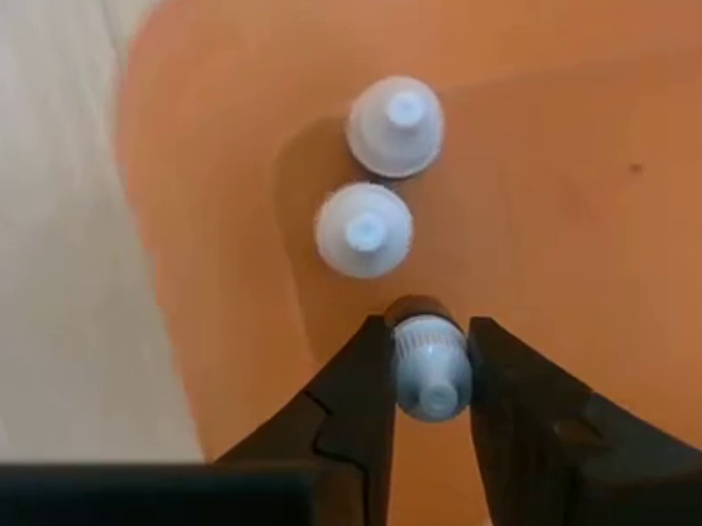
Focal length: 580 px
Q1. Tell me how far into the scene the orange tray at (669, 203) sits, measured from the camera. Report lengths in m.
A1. 0.138 m

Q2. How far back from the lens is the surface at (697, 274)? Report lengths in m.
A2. 0.140 m

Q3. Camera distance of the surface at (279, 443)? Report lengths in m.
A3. 0.062 m

